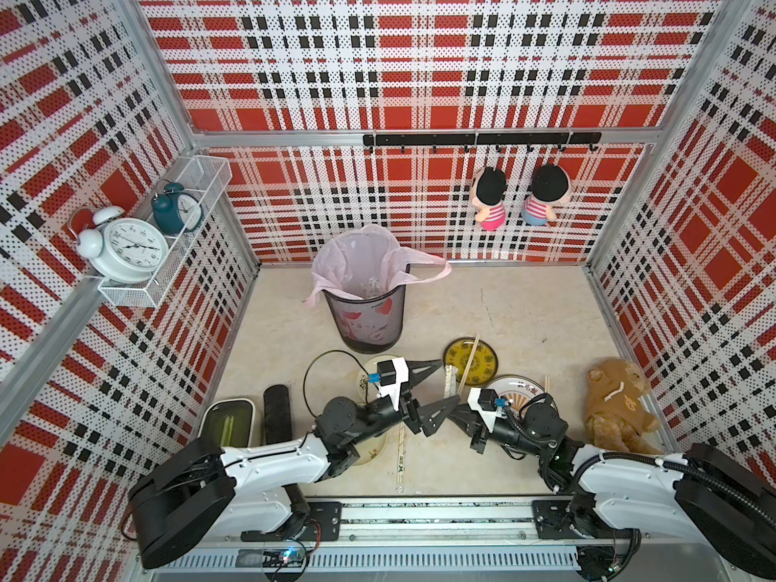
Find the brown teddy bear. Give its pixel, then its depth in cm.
(616, 418), 79.6 cm
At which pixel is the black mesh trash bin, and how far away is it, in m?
(366, 325), 0.888 m
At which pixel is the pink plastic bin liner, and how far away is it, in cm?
(368, 261), 96.0 cm
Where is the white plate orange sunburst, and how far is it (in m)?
(516, 389), 0.934 m
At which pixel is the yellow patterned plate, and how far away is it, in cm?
(484, 367), 98.3 cm
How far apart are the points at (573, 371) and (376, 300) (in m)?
0.588
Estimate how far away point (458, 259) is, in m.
1.287
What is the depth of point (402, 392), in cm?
62.6
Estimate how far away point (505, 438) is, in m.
0.677
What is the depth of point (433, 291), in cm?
114.6
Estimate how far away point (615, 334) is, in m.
1.073
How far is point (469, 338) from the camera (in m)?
1.030
